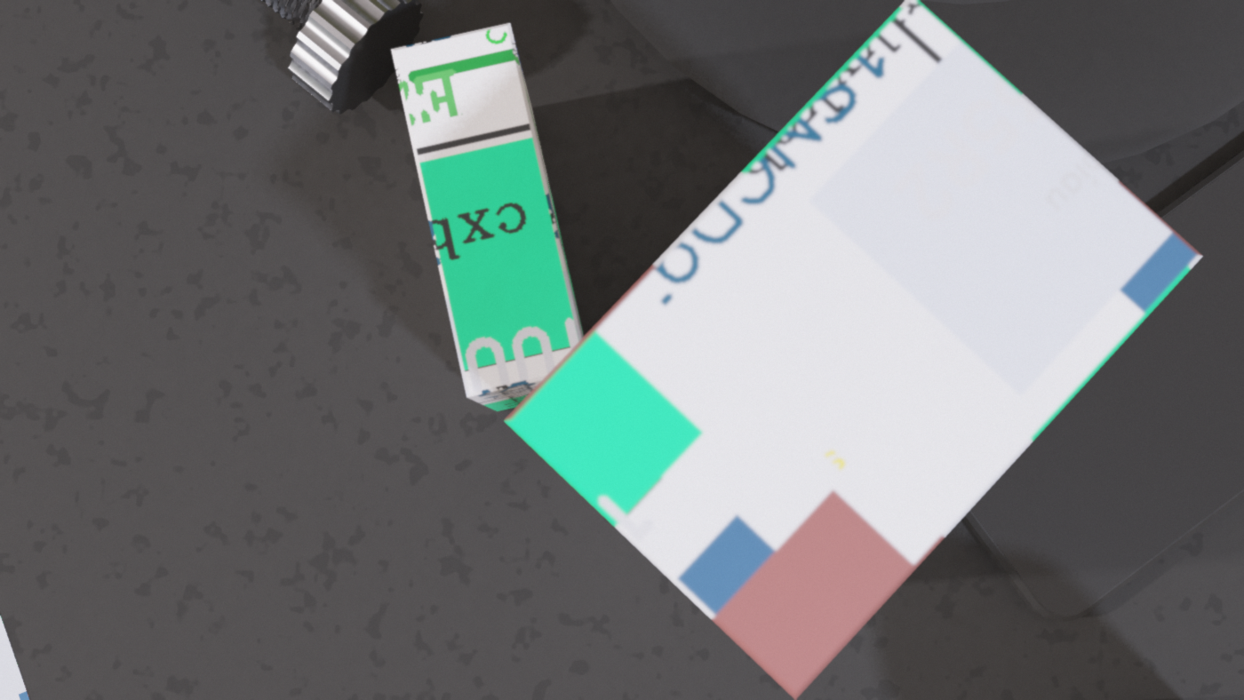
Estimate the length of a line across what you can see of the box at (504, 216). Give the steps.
True span: about 2.9 cm
Edge pixels: (431, 232), (553, 206)
Span in pixels = sqrt((553 - 431)^2 + (232 - 206)^2) = 125 px
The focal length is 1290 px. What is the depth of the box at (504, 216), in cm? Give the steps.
Distance = focal length * true span / span in pixels = 1290 * 2.9 / 125 = 29.9 cm
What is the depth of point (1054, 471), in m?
0.353
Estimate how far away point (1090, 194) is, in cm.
20.4
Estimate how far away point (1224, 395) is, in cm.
35.5
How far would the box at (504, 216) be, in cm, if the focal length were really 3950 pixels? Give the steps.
Distance = focal length * true span / span in pixels = 3950 * 2.9 / 125 = 91.6 cm
